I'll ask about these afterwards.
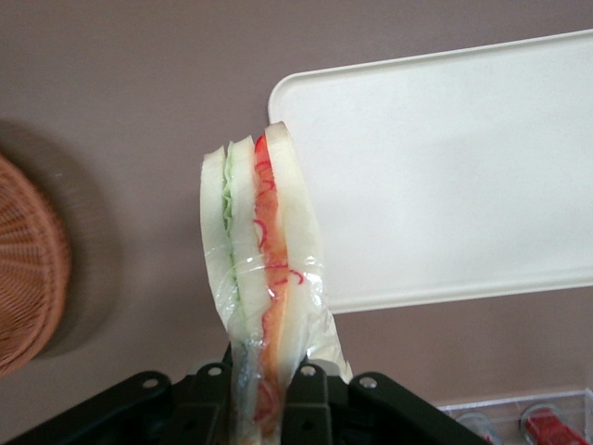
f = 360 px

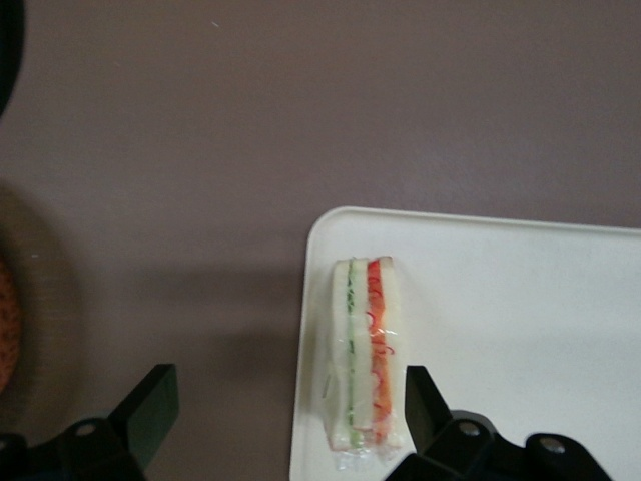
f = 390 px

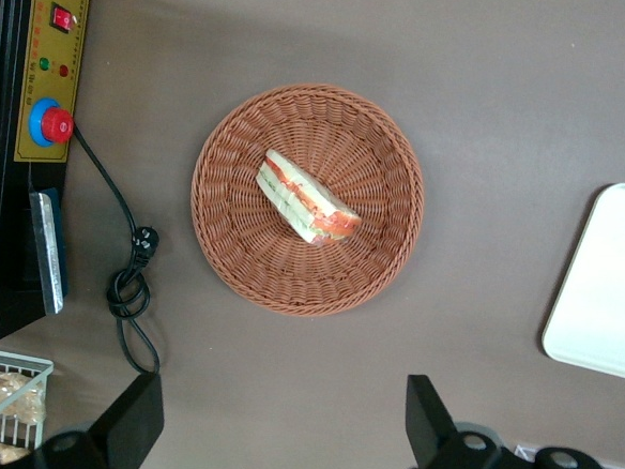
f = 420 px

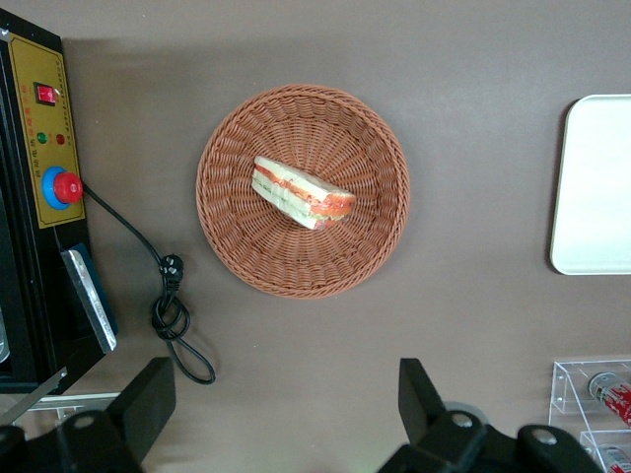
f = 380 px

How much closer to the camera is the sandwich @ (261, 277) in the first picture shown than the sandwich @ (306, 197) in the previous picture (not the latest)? 12.8 inches
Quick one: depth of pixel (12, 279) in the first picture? About 16.6 inches
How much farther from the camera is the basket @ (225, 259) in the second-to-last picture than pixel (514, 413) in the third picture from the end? 8.9 inches
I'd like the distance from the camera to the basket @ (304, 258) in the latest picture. About 23.0 inches
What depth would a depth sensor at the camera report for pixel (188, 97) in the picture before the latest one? About 22.2 inches
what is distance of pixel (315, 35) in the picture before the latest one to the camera About 21.5 inches
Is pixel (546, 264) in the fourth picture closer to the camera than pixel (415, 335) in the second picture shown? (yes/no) No
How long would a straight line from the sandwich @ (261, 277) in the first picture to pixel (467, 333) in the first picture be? About 14.8 inches
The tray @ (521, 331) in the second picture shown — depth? About 12.7 inches
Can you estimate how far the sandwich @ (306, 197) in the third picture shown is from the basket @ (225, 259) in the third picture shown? About 6.1 inches
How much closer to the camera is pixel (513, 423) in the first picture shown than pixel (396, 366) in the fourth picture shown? 7.2 inches
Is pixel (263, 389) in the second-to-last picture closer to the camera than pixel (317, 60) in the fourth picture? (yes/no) No
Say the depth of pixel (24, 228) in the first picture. About 16.1 inches
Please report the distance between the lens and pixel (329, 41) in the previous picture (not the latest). About 21.5 inches
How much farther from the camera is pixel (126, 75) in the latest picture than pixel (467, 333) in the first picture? 4.6 inches
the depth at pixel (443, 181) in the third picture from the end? About 12.8 inches
